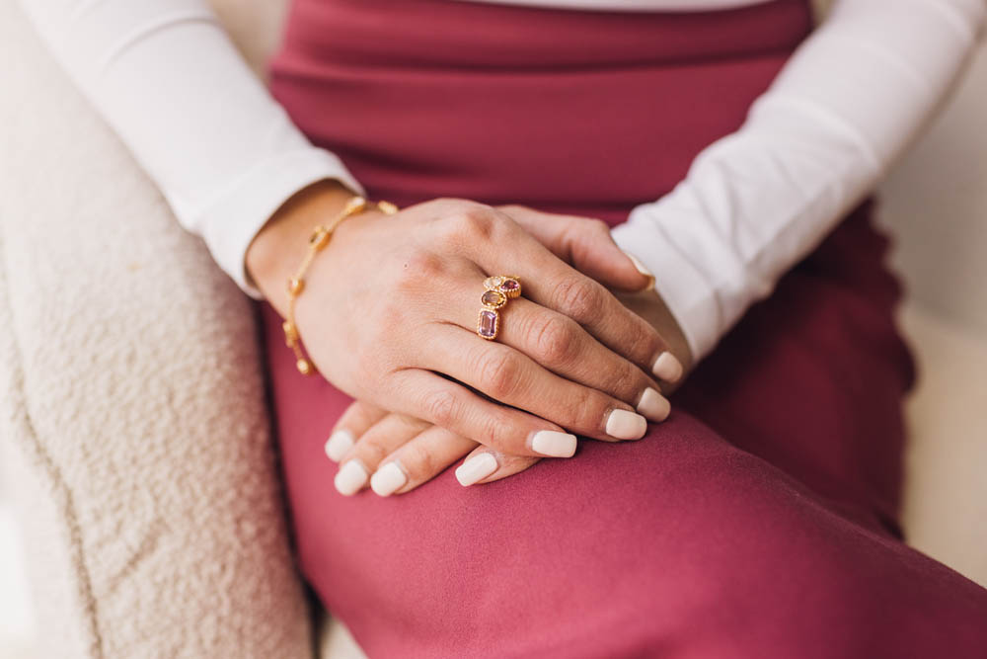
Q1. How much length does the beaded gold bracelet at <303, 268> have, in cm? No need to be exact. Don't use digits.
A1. six centimetres

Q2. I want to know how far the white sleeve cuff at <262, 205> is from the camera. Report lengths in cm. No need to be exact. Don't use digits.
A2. forty-two centimetres

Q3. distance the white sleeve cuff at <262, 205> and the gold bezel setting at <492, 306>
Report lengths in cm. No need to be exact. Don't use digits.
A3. twelve centimetres

